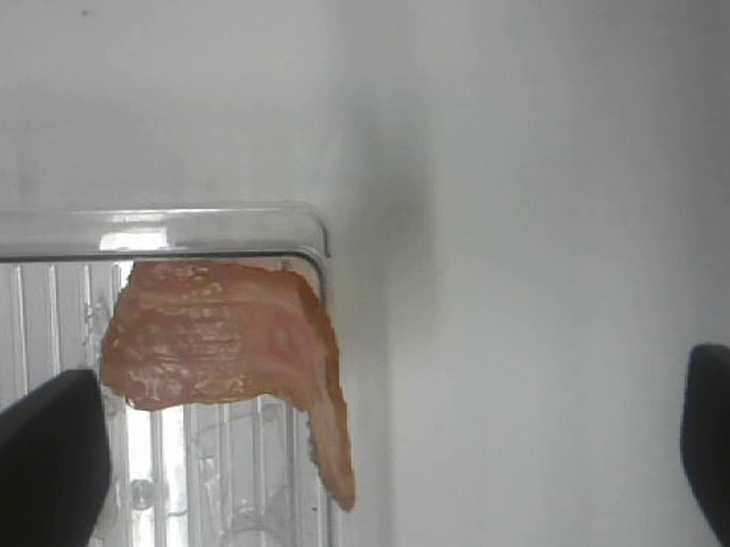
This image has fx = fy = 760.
the point at 470,84 camera distance: 24 cm
the point at 205,147 camera range: 25 cm
camera depth of the point at 155,323: 25 cm
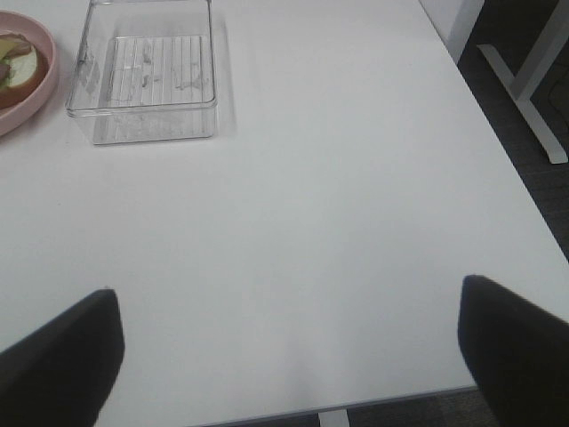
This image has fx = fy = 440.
the point at 136,208 camera distance: 39 cm
the point at 101,131 camera range: 42 cm
camera depth of the point at 435,160: 44 cm
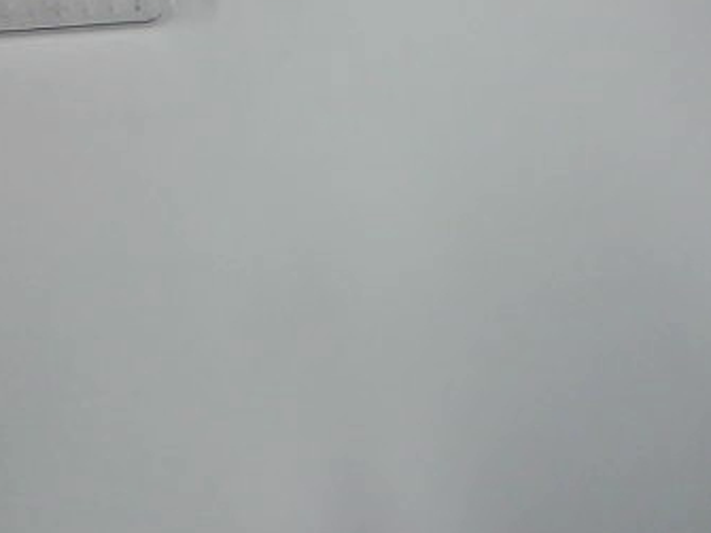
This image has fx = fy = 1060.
the point at 47,217 camera distance: 39 cm
the point at 243,359 camera range: 36 cm
camera depth of the point at 671,71: 44 cm
